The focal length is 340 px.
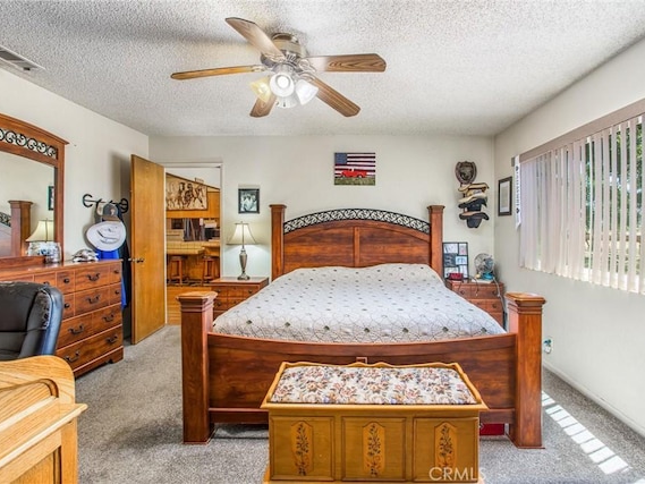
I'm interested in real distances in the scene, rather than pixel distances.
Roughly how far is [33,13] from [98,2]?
442 mm

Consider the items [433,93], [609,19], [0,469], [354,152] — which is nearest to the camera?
[0,469]

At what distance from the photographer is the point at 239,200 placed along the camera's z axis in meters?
4.39

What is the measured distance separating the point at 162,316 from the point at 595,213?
4751 millimetres

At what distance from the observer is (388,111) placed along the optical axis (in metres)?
3.40

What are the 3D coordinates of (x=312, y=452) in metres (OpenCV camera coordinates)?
(-0.04, 0.82, 1.33)

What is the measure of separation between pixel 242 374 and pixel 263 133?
10.0ft

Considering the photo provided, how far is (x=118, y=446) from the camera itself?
208 cm

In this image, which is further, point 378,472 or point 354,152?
point 354,152

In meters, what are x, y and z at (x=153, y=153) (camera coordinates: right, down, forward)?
(-2.18, -1.15, 4.53)

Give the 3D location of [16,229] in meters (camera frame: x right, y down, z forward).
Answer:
(-2.42, -0.10, 2.82)

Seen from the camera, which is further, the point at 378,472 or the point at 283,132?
the point at 283,132

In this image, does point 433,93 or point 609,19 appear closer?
point 609,19

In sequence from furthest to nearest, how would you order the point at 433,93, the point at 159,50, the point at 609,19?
the point at 433,93
the point at 159,50
the point at 609,19

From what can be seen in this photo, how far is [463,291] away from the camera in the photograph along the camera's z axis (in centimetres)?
380

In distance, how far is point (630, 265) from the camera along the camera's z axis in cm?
213

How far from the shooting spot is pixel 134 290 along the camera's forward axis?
12.9 feet

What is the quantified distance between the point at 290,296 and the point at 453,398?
166 centimetres

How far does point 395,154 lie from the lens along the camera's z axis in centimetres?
422

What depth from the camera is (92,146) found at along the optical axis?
3.69 metres

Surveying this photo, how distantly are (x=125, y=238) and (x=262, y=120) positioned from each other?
6.59 ft

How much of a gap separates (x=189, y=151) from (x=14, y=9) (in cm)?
250

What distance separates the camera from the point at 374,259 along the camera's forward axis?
13.4 feet
